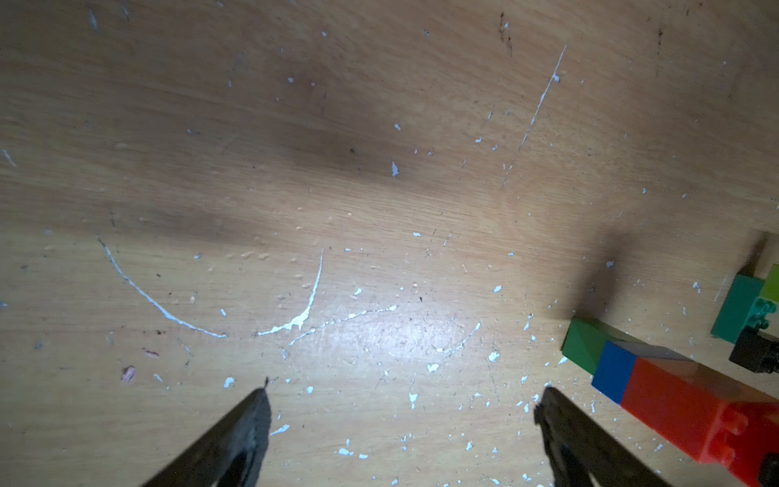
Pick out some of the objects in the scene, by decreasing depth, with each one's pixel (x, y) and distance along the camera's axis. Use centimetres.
- green toy block: [585, 340], 20.9 cm
- blue toy block: [614, 371], 17.6 cm

